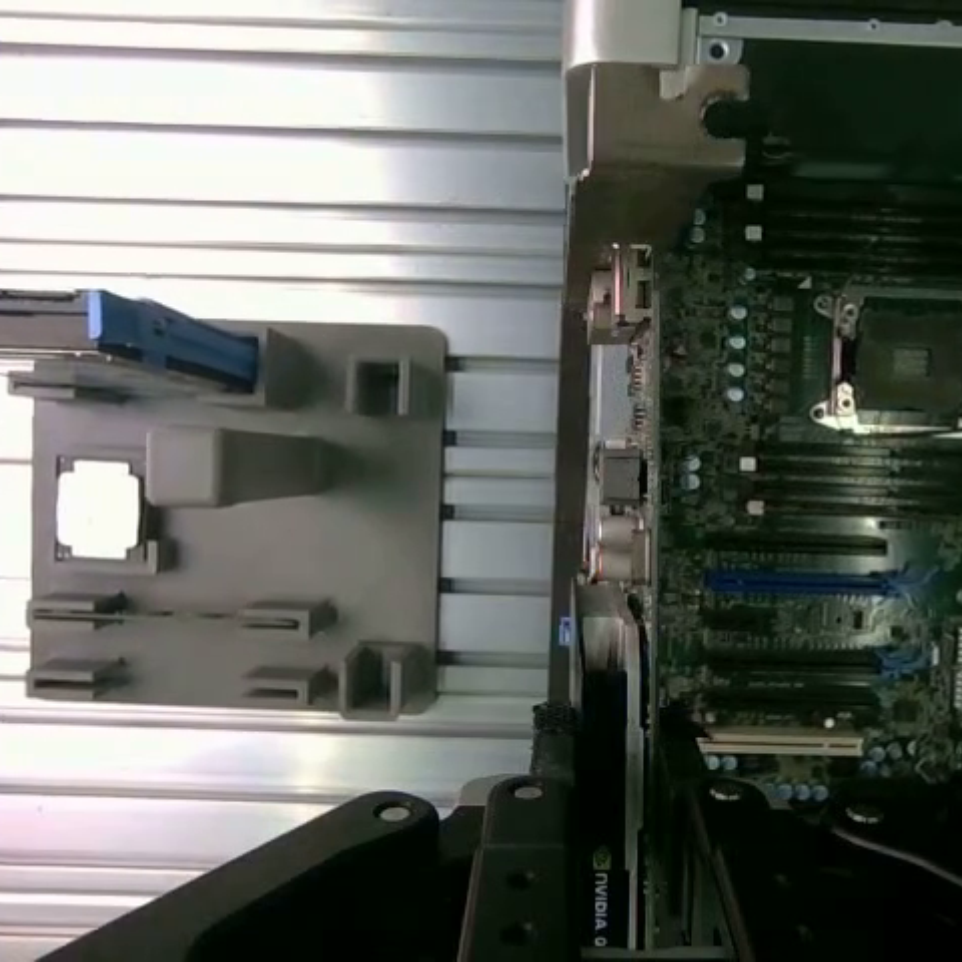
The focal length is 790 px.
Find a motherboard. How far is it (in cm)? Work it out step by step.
Location: (910, 419)
Edge pixels: (888, 776), (915, 192)
Apparent size = √((915 − 888)² + (776 − 192)²) = 585 px
Real size ≈ 30.3 cm
Distance from the camera = focal length × real size ÷ apparent size = 790 × 30.3 ÷ 585 = 40.9 cm
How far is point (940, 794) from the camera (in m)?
0.40
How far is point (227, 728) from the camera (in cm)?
43.3
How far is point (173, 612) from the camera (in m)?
0.42
